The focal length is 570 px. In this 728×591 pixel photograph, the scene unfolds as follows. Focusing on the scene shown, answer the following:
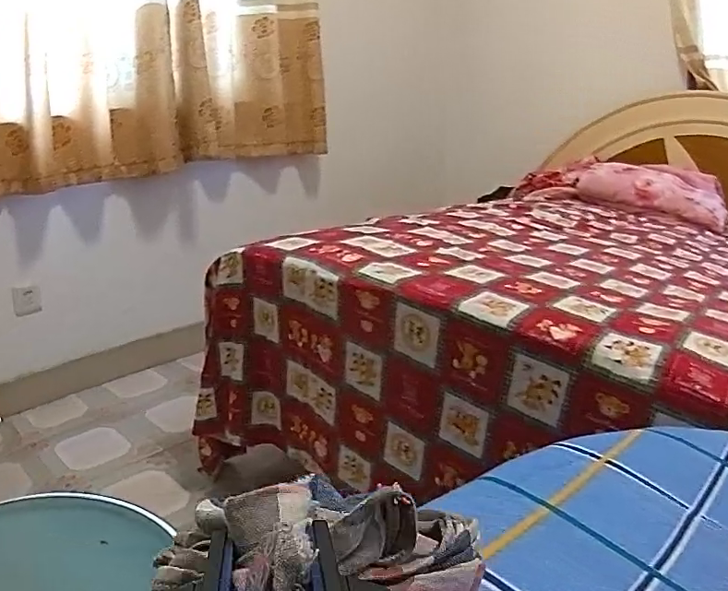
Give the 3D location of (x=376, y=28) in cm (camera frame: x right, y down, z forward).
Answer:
(10.5, -124.0, 243.4)

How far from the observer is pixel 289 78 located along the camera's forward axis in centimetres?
206.7

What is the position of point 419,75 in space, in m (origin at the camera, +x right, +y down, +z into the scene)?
(0.308, -1.110, 2.713)

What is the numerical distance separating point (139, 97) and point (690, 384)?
163.8cm

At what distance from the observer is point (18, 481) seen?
120.7cm

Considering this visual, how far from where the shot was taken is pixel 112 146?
61.89 inches

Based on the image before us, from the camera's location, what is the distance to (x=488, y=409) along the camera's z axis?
746 mm

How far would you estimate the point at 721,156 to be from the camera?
205.6 cm

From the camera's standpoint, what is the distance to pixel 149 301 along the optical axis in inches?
74.14

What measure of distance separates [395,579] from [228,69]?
199.3 cm

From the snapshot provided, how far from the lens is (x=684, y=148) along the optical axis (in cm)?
216.5

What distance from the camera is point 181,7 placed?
63.24 inches

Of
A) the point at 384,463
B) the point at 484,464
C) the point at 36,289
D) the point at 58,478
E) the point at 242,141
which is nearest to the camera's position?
the point at 484,464

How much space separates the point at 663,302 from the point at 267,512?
2.928ft

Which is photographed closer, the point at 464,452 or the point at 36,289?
the point at 464,452

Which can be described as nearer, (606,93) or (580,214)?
(580,214)

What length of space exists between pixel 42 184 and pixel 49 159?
76mm

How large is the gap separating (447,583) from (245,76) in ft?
6.737

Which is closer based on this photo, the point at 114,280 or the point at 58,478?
the point at 58,478

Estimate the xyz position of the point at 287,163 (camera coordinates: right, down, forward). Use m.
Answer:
(-0.288, -0.529, 2.216)

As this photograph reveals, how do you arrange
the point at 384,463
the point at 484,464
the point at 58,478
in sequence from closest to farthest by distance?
the point at 484,464, the point at 384,463, the point at 58,478

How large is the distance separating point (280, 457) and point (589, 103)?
2156 millimetres

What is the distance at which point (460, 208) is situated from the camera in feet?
5.224
